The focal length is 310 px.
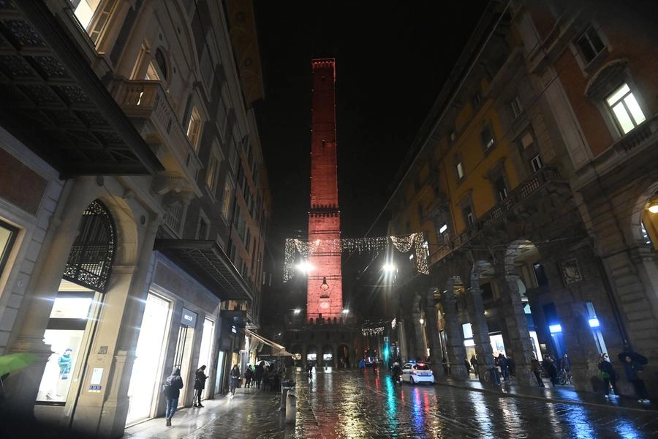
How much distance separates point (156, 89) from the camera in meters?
7.21

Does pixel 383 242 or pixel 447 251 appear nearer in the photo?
pixel 447 251

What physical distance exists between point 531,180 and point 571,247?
3.78 metres

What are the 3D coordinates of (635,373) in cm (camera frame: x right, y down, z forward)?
(1038, 521, 1055)

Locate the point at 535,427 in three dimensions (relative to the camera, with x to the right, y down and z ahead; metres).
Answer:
(4.98, 5.02, 7.52)

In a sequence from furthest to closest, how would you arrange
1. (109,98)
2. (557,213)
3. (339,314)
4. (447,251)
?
(339,314) > (447,251) > (557,213) > (109,98)

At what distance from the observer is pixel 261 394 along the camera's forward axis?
58.3 feet

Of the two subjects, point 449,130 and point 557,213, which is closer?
point 557,213

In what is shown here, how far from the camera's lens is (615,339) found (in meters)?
11.7

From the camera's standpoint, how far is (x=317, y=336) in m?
56.5

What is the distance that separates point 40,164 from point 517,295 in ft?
66.1

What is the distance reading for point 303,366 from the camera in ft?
181

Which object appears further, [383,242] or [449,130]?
[383,242]

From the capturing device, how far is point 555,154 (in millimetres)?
15055

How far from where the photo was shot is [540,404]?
1098cm

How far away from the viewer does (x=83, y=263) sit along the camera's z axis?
24.8 feet

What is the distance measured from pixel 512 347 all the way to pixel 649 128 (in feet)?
38.7

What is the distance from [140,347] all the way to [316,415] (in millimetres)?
6011

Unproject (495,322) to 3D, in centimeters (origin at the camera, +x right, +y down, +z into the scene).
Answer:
(1295, 800, 2427)

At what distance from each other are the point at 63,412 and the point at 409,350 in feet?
95.8

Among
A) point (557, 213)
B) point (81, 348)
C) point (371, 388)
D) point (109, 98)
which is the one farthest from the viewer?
point (371, 388)

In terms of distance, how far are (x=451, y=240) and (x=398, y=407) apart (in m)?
14.2

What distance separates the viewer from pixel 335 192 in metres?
53.6
